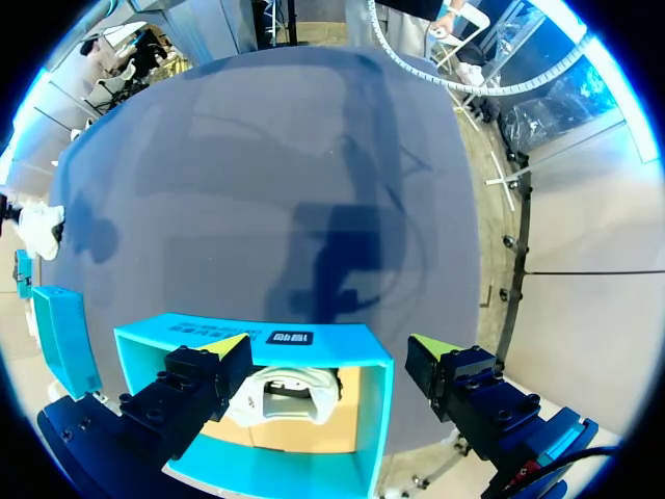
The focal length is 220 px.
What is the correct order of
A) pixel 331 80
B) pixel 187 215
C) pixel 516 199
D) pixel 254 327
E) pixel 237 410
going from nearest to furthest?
1. pixel 237 410
2. pixel 254 327
3. pixel 187 215
4. pixel 331 80
5. pixel 516 199

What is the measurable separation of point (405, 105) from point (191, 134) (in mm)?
455

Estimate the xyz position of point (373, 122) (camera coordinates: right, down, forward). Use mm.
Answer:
(81, -252, 360)

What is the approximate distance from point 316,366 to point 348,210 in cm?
23.9

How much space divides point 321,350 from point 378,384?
0.080 metres

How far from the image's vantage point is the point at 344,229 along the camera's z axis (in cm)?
34.5

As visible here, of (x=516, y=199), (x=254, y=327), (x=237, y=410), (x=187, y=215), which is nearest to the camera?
(x=237, y=410)

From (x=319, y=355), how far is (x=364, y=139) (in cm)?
35.0

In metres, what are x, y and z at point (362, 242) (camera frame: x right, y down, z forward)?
(0.049, -0.018, 0.345)

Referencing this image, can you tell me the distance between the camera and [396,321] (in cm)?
34.0

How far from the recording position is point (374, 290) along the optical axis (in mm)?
341

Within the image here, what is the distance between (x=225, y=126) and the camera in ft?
1.138

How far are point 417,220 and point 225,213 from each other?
0.324 metres

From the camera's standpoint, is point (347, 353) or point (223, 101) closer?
point (347, 353)

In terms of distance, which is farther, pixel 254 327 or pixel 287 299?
pixel 287 299

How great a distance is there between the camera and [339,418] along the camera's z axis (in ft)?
1.052

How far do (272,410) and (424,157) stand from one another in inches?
19.02

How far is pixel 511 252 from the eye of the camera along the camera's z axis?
1.188m

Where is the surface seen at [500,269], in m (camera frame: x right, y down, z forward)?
(1.156, 0.105, 1.175)

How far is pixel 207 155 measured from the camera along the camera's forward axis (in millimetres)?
342

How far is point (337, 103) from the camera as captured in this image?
0.359 meters

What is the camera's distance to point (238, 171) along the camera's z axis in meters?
0.343

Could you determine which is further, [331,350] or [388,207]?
[388,207]
